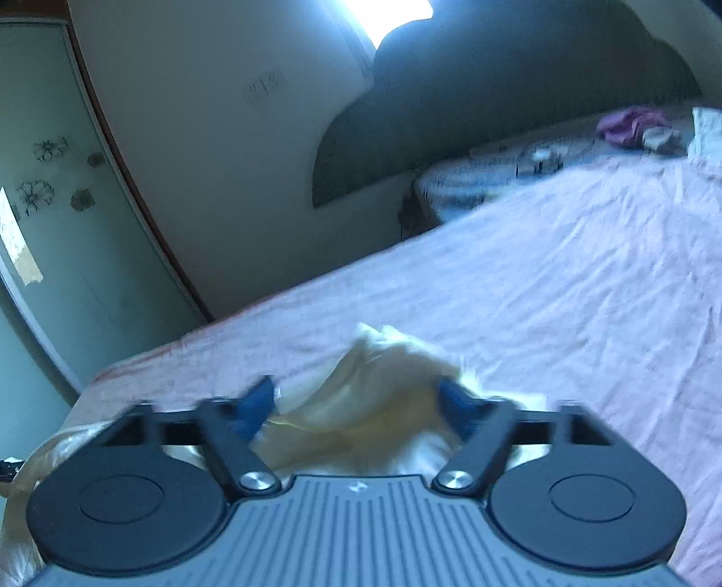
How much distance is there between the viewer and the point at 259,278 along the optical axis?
4.828ft

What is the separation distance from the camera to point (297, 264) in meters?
1.431

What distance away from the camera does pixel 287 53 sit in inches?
39.60

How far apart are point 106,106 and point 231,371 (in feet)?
5.121

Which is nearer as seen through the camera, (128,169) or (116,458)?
(116,458)

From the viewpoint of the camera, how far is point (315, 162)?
1.218 meters

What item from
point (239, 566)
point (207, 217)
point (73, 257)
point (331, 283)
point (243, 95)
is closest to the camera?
point (239, 566)

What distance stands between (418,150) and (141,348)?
50.80 inches

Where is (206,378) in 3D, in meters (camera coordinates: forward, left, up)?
(0.452, 0.226, -0.111)

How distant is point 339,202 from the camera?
128.9 cm

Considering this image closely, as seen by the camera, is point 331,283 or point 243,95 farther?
point 243,95

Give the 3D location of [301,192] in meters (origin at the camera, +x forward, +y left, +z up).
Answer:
(1.277, 0.232, 0.438)

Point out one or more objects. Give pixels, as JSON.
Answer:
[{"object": "garment", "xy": [361, 406]}]

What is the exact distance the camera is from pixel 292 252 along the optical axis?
4.596 ft

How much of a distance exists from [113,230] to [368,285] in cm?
122.2

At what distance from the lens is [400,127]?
3.650 ft

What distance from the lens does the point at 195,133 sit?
1.153 meters

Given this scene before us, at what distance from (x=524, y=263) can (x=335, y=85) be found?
1.091m
